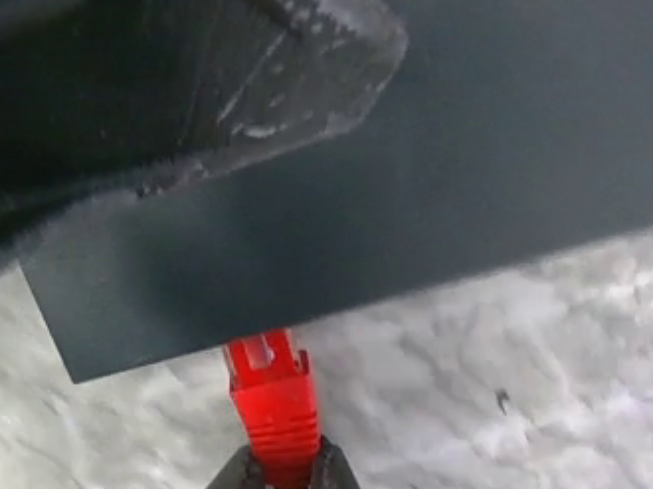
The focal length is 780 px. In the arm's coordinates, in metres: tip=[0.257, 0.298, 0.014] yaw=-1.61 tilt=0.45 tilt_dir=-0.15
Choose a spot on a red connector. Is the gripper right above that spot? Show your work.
Red connector: pixel (272, 383)
Going straight down, the gripper lands at: (287, 454)
Error right in the picture ≈ -0.002 m
Error up in the picture ≈ 0.024 m
Picture right, in the arm's axes = (cos(yaw), sin(yaw)) = (cos(-1.61), sin(-1.61)) = (-0.039, -0.999)
Picture up, in the arm's axes = (-sin(yaw), cos(yaw)) = (0.999, -0.039)
Move = error right × picture right + error up × picture up = -0.002 × (-0.039, -0.999) + 0.024 × (0.999, -0.039) = (0.024, 0.001) m
Target = tip + move = (0.257, 0.298) + (0.024, 0.001) = (0.281, 0.299) m
Length of the move = √(0.024² + 0.001²) = 0.024 m
Lined up (within 0.02 m)? 0.024 ≥ 0.02, so no
